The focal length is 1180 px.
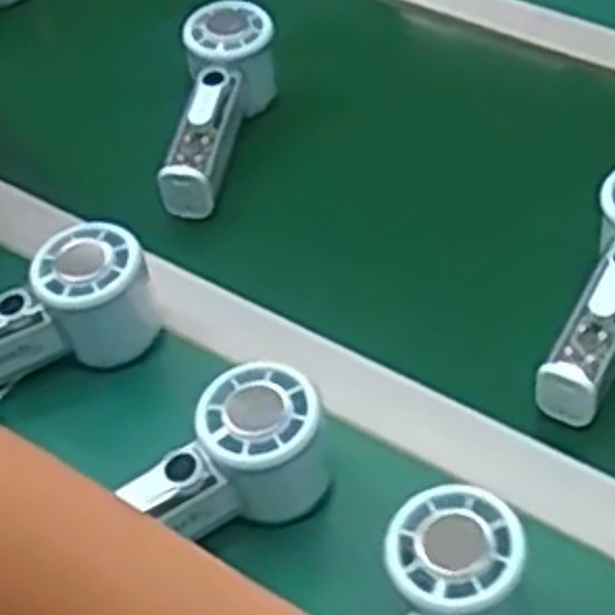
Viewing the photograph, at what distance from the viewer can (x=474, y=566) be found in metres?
0.485

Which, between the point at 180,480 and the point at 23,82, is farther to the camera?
the point at 23,82

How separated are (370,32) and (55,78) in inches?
9.14

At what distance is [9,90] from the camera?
871 mm

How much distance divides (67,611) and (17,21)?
653 mm

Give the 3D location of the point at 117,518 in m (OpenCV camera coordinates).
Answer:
(-0.056, 0.062, 0.356)

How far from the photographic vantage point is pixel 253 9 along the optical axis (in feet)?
2.512

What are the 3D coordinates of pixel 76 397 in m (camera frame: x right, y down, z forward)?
(-0.122, 0.047, 0.636)

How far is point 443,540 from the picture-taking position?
495mm

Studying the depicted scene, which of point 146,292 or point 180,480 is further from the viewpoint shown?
point 146,292

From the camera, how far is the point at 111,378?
2.108 feet

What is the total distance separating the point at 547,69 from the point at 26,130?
1.246 ft

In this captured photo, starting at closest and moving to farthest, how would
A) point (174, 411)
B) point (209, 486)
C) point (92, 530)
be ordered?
point (92, 530)
point (209, 486)
point (174, 411)

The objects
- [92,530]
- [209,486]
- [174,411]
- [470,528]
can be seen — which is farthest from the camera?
[174,411]

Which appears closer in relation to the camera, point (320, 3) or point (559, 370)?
point (559, 370)

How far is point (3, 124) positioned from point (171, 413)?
0.350 meters

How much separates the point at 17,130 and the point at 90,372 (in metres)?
0.295

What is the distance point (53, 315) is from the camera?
0.619m

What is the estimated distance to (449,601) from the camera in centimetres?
48.0

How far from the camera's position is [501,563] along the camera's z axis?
0.484m

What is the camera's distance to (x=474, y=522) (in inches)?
19.51

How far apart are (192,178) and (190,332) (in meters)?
0.100

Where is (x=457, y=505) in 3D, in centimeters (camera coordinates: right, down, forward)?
(6.4, 8.4, 50.5)
